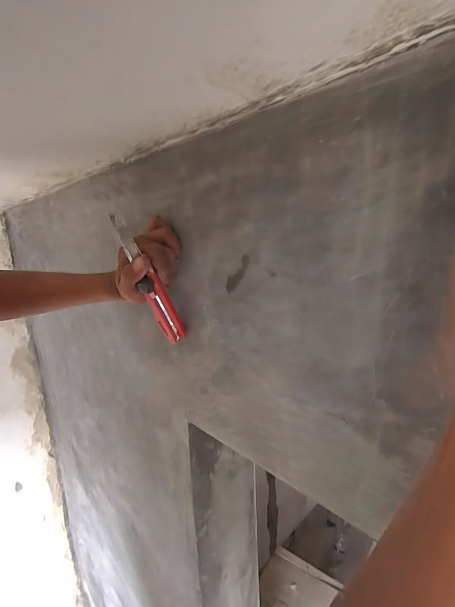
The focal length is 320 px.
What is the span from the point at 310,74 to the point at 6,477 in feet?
4.581

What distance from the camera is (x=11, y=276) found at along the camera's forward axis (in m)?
0.462

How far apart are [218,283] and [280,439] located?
0.187 meters

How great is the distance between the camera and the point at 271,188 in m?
0.297

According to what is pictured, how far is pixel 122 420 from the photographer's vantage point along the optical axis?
0.657 m

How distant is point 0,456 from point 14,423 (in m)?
0.113

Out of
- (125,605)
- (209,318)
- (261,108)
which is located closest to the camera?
(261,108)

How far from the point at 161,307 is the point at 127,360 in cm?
21.8

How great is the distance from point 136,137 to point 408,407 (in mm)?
381

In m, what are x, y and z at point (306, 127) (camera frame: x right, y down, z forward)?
(0.066, -0.143, 0.262)

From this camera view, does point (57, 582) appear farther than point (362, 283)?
Yes

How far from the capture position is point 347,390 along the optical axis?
0.270 metres

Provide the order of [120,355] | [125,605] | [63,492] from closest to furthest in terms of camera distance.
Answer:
[120,355] → [125,605] → [63,492]

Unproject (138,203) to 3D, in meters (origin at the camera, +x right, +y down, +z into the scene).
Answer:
(-0.123, -0.140, 0.459)

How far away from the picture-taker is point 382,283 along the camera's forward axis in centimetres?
23.4

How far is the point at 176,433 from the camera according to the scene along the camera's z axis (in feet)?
1.613

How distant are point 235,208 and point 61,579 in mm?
1630

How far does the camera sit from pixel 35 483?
1.140 meters

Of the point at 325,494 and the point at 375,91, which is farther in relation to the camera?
the point at 325,494

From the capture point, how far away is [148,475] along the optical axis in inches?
24.09

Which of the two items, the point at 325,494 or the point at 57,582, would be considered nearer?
the point at 325,494

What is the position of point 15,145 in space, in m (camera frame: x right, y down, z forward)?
(-0.259, -0.194, 0.411)

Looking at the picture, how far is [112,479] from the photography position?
77.1cm
